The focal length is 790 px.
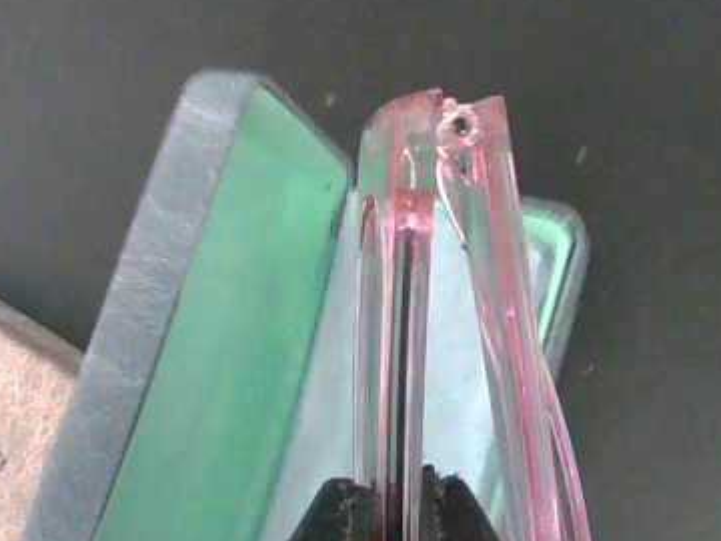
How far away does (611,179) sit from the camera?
211mm

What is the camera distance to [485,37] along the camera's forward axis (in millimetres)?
235

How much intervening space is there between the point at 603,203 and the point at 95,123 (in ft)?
0.61

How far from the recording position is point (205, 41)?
0.28 metres

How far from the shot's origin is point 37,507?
0.16m

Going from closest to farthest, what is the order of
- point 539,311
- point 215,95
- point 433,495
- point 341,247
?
1. point 433,495
2. point 215,95
3. point 539,311
4. point 341,247

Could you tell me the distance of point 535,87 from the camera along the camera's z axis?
0.739 ft

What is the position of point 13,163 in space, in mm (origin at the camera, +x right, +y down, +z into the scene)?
(-131, -41, 302)

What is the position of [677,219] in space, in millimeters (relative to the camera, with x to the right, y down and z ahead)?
(83, -13, 202)

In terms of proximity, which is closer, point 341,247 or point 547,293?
point 547,293

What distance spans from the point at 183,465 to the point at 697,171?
14.9 cm

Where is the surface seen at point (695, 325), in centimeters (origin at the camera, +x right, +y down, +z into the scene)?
(8.5, 1.4, 19.5)

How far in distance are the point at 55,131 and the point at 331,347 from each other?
14.9 centimetres

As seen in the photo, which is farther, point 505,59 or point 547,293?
point 505,59

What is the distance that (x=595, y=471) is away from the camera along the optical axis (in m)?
0.20

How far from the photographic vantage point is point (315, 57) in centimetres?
25.8

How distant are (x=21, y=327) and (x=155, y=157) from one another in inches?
2.80

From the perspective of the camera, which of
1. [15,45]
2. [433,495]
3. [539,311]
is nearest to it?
[433,495]

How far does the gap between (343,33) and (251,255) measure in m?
0.10

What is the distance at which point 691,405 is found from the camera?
0.19m

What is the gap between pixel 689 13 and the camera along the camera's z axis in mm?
212

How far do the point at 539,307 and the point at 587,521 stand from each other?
0.178 feet

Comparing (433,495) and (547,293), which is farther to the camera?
(547,293)
